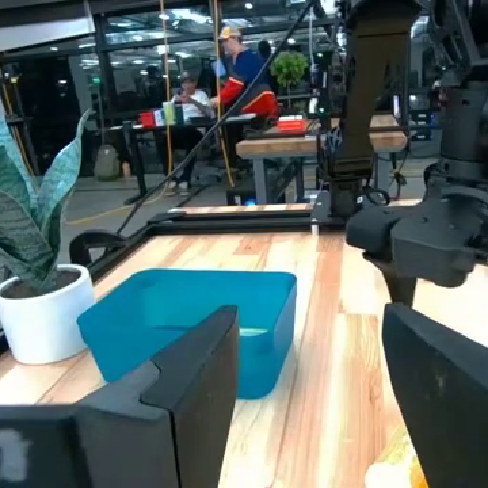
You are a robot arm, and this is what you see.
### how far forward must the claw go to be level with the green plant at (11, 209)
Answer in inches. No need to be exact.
About 11 in

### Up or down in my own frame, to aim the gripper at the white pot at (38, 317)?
Down

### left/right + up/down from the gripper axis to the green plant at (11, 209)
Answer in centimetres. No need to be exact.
Left by 25 cm / down by 4 cm

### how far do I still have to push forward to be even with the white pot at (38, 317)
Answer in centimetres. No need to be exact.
About 29 cm

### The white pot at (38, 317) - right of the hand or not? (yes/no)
No

